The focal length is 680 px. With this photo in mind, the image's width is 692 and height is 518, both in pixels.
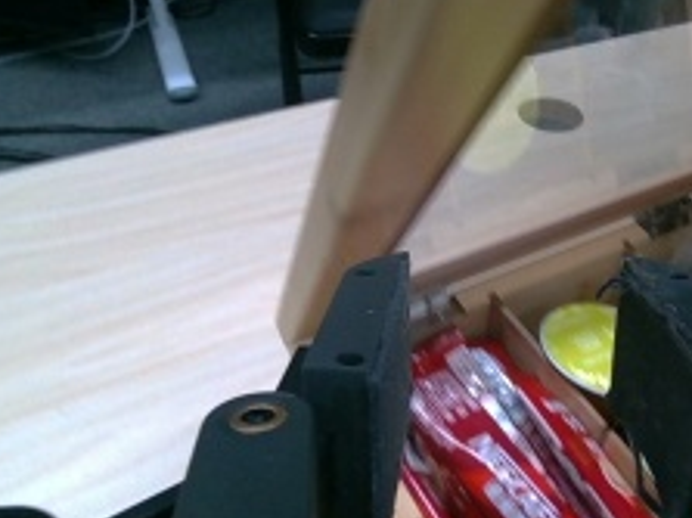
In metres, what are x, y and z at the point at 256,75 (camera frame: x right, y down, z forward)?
(-0.226, -0.480, 1.850)

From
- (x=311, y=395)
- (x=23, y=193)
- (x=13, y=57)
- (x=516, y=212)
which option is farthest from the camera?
(x=13, y=57)

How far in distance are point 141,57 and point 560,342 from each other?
1894 millimetres

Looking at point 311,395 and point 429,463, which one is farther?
point 429,463

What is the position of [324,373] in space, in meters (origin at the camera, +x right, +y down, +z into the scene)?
(-0.002, 0.013, 0.077)

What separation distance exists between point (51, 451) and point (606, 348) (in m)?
0.238

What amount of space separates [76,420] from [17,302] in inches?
3.55

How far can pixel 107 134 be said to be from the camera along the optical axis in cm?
165.9

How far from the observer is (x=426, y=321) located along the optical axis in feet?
0.832

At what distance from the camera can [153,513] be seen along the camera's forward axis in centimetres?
7.0

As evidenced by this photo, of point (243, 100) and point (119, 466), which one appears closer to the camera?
point (119, 466)

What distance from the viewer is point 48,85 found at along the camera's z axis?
72.45 inches

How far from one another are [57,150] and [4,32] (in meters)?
0.612

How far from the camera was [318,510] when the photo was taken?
6.1 cm

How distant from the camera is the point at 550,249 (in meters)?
0.269

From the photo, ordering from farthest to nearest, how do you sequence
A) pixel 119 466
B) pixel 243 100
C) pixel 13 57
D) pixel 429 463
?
1. pixel 13 57
2. pixel 243 100
3. pixel 119 466
4. pixel 429 463

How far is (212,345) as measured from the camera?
13.72 inches

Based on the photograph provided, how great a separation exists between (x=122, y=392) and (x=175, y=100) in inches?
60.62

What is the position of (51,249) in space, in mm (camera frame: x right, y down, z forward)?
(-162, -5, 409)

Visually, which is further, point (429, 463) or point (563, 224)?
point (563, 224)

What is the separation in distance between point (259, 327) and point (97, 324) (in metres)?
0.081

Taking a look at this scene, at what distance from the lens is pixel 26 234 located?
0.421 meters

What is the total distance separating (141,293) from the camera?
14.94 inches
